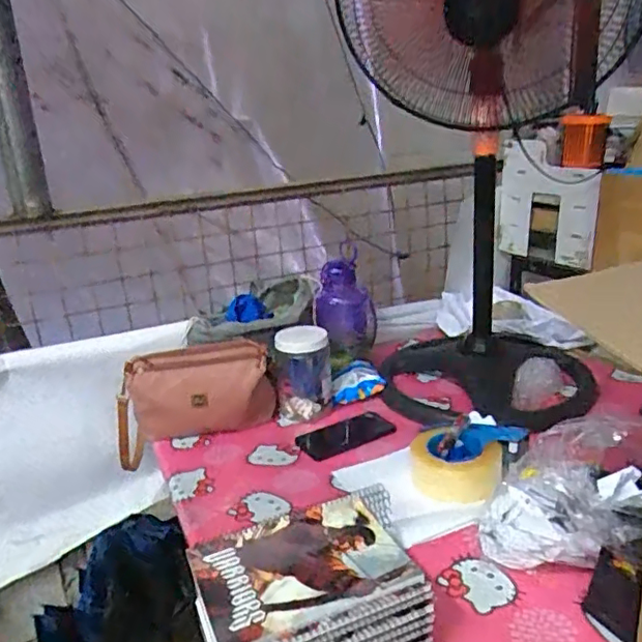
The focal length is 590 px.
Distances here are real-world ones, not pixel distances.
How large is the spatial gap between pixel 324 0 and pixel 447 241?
818 mm

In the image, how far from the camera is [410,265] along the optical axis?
1.58 m

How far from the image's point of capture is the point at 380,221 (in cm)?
145.0

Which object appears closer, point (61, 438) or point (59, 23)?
point (61, 438)

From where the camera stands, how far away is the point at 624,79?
1366mm

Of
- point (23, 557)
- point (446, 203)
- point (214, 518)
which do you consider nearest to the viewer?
point (214, 518)

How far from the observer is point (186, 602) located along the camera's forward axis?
112.0 cm

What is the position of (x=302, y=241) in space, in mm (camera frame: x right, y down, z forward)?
(-39, -171, 1281)

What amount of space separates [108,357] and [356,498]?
2.095ft

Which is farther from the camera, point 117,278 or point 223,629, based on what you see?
point 117,278

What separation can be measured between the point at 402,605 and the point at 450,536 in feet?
0.70

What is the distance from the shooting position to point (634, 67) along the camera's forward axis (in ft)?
4.45

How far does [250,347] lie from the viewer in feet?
3.38

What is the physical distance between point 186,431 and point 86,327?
282 millimetres

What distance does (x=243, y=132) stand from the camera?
5.702 ft

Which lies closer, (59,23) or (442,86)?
(442,86)

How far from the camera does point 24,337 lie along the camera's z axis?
1074 millimetres

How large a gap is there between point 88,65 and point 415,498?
1.39 meters

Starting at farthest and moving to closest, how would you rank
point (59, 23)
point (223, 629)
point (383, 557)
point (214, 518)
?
point (59, 23), point (214, 518), point (383, 557), point (223, 629)

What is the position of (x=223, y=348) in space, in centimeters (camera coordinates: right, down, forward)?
(-17.2, 4.8, 103.8)

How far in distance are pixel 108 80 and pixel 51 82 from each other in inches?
7.96

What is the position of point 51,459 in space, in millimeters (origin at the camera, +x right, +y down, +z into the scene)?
(-507, 260, 1113)

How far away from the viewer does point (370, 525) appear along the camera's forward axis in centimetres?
63.2
